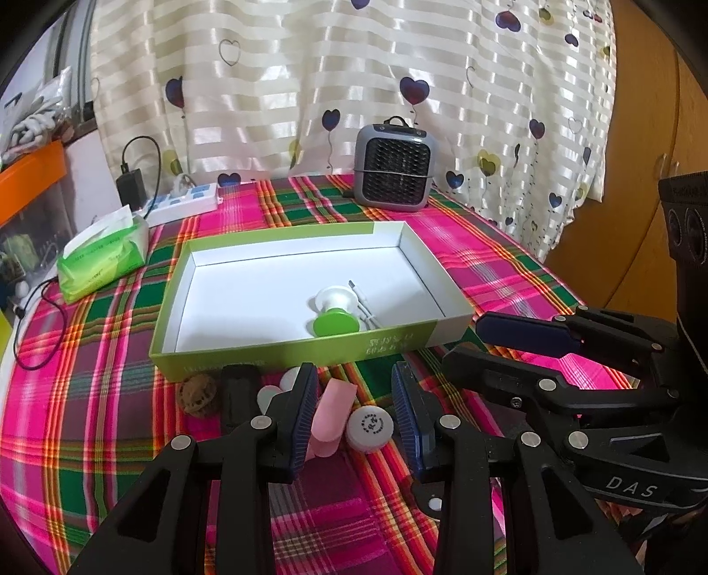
Query: closest to cam between the pink eraser located at (331, 416) and point (280, 366)?
Result: The pink eraser located at (331, 416)
Query: Is it more than 290 mm from the camera to the box located at (400, 342)? Write 1 for yes and 0 for no.
Result: 0
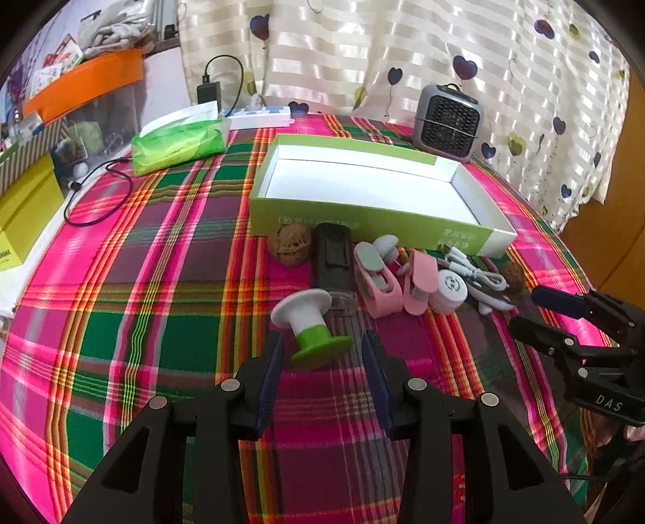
Query: closest to cam between the green tissue pack located at (177, 141) and the white jar located at (452, 286)?
Result: The white jar
Query: Is it more than 100 mm from the camera to the walnut located at (290, 244)? Write 1 for yes and 0 for no.
Result: 1
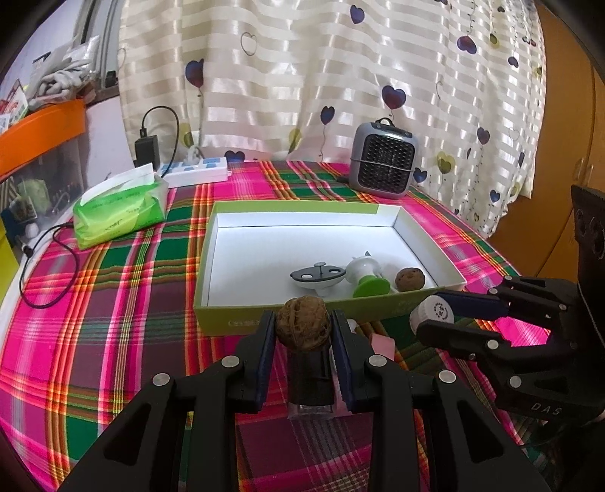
Query: closest to cam between point (238, 397) and the white power strip located at (197, 172)?
Result: Point (238, 397)
Query: Is it more than 120 mm from the camera to point (399, 358)? Write 1 for yes and 0 for no.
Result: 1
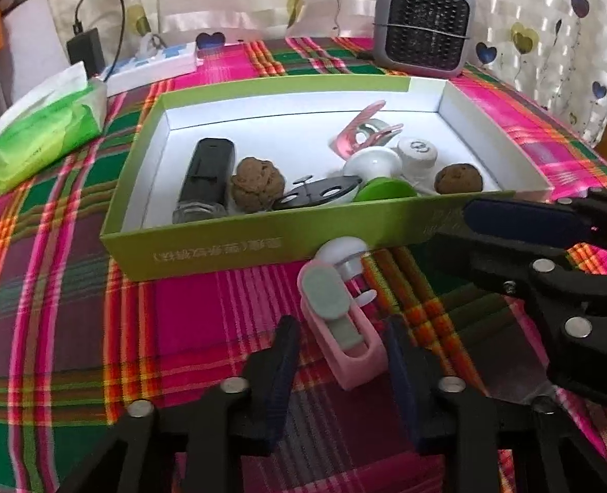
Query: closest to cam between the grey mini heater located at (422, 24) and the small white knob located at (344, 251)?
Result: The small white knob
Query: Is it more than 70 mm from the camera to the green box located at (216, 249)? Write 1 for yes and 0 for no.
Result: 1
